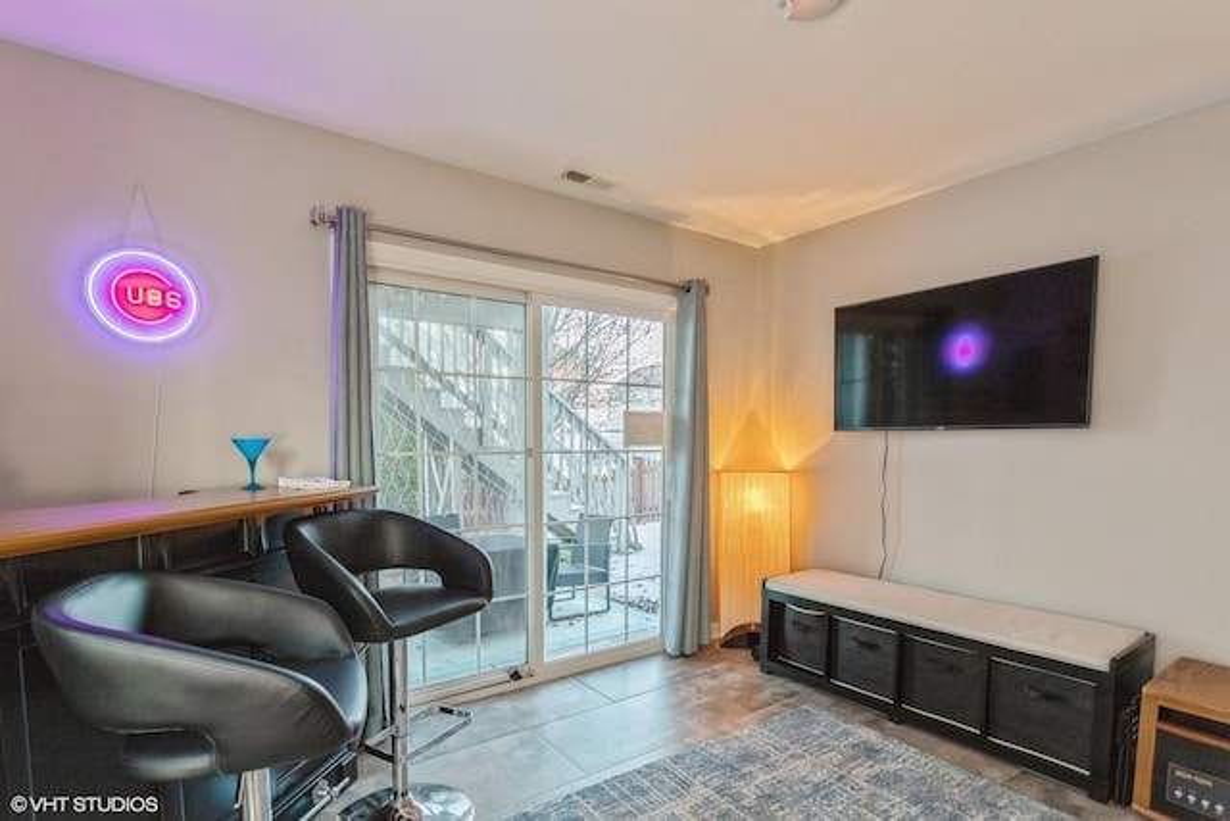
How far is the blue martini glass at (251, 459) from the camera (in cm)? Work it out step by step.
Edges: (251, 436), (251, 491)
True span ≈ 19.6 cm
Span in pixels = 491 - 436 = 55 px
Focal length ≈ 570 px
Distance from the camera = focal length × true span / span in pixels = 570 × 19.6 / 55 = 203.1 cm
